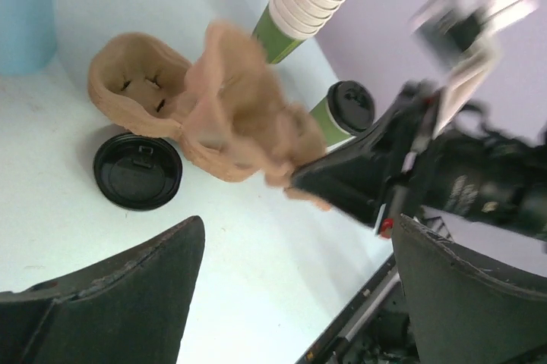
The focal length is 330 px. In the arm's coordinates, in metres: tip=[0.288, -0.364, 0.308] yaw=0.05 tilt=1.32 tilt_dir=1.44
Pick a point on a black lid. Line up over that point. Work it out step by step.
Black lid: at (137, 161)
Spot straight below the gripper: (154, 278)
Offset right in the picture ≈ -0.046 m
Offset up in the picture ≈ 0.127 m
Picture right, in the arm's axes = (cos(yaw), sin(yaw)) = (cos(0.05), sin(0.05)) = (0.999, 0.050)
Picture up, in the arm's axes = (-sin(yaw), cos(yaw)) = (-0.050, 0.999)
Move = offset right × picture right + offset up × picture up = -0.046 × (0.999, 0.050) + 0.127 × (-0.050, 0.999) = (-0.052, 0.125) m
New position = tip + move = (0.288, -0.364) + (-0.052, 0.125) = (0.236, -0.239) m
Length of the move = √((-0.052)² + 0.125²) = 0.135 m
Already lined up (within 0.02 m)? 0.135 ≥ 0.02, so no
